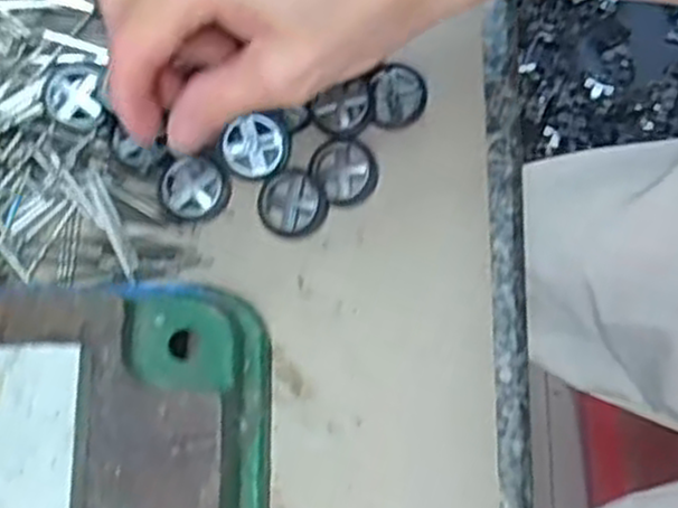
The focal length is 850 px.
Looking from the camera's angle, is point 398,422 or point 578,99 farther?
point 578,99

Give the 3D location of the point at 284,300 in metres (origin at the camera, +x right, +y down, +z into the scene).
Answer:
(-0.020, 0.018, 0.334)

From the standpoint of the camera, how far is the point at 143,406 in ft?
0.940

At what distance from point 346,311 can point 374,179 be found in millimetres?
53

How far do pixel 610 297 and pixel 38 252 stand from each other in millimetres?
329

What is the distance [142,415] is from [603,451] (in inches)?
25.18

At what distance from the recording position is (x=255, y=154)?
0.344 metres

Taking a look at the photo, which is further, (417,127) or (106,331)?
(417,127)

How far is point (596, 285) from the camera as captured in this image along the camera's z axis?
0.514 m

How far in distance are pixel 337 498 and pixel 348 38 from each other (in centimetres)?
16.2

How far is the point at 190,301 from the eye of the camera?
0.309 m

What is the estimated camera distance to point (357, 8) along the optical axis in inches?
10.41

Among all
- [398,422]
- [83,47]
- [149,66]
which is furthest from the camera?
[83,47]

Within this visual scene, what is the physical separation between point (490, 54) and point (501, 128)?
0.108 feet

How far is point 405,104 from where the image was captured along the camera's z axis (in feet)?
1.124

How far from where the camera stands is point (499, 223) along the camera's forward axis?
33.2 centimetres

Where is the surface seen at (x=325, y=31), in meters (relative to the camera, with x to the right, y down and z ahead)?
(-0.004, -0.069, 0.268)

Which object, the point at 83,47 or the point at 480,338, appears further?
the point at 83,47

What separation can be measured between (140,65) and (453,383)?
0.517 feet

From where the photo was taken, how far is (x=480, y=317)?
323mm

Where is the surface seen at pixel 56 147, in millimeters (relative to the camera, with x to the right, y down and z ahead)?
(-111, -42, 351)

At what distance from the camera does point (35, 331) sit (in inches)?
11.75

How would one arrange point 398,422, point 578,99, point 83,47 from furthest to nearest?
point 578,99 → point 83,47 → point 398,422
